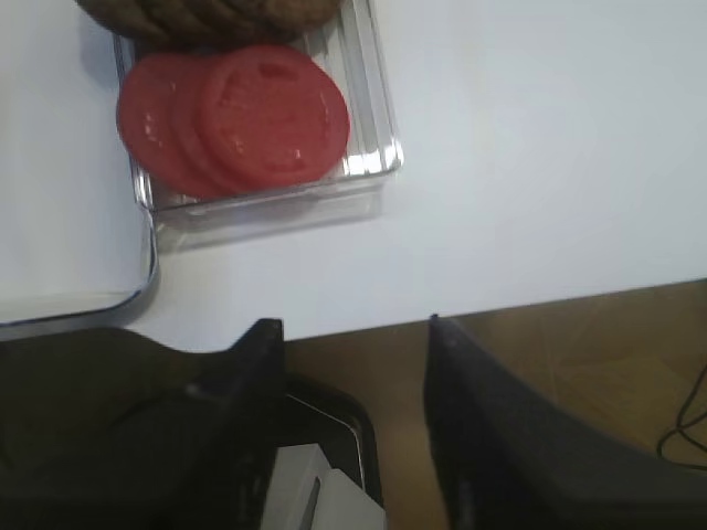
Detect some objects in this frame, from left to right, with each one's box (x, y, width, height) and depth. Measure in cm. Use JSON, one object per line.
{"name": "white tray", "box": [0, 0, 157, 339], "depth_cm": 31.1}
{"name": "clear plastic tray", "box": [116, 0, 286, 250], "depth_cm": 32.1}
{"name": "red round object", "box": [117, 54, 108, 145], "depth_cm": 27.0}
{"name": "brown object", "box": [140, 0, 88, 47], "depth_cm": 27.4}
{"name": "red round object", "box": [171, 56, 82, 137], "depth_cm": 27.1}
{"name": "brown object", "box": [183, 0, 112, 44], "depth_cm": 27.5}
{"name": "red round object", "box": [199, 45, 151, 143], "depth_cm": 28.3}

